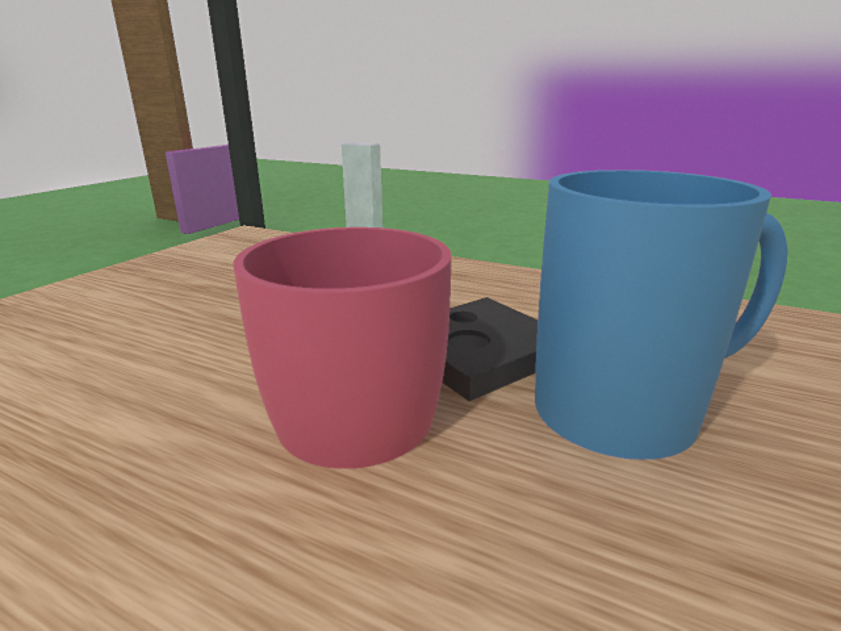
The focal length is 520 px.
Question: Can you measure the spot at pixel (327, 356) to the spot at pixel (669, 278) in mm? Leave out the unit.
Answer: 120

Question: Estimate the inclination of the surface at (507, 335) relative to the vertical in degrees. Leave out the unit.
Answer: 90

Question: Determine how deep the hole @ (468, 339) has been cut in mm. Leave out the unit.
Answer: 3

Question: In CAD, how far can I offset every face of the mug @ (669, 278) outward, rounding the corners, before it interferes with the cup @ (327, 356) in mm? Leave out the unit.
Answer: 39

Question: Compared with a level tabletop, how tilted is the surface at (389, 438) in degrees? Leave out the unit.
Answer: 80

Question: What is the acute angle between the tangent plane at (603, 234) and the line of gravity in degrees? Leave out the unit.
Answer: 0

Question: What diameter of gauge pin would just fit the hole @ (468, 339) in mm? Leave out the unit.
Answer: 24

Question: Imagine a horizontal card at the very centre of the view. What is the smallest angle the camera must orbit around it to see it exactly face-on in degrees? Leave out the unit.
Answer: 66

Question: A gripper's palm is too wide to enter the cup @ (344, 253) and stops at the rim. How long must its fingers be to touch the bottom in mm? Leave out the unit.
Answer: 75

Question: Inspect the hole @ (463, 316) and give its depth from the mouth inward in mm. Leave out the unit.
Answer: 6

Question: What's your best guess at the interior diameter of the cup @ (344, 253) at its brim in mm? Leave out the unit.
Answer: 78

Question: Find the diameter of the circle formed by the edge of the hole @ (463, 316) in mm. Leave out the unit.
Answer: 17

